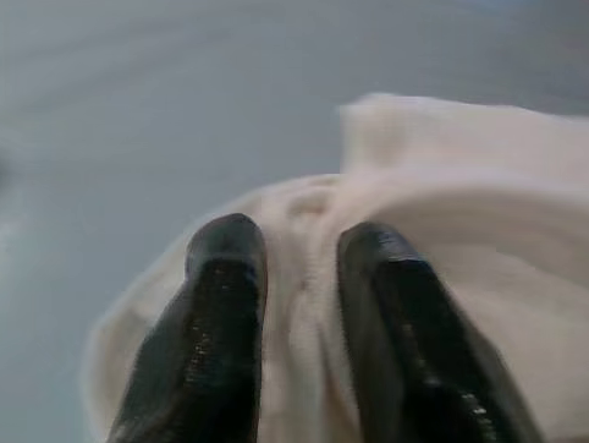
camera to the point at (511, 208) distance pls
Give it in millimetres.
Approx. 99 millimetres
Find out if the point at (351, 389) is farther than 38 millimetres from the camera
Yes
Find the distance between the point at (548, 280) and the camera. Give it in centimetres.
Approx. 10 centimetres
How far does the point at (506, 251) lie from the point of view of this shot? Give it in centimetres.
Approx. 10 centimetres
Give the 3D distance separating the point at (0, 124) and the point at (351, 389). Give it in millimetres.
Approx. 183 millimetres
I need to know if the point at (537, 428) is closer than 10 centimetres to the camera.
Yes
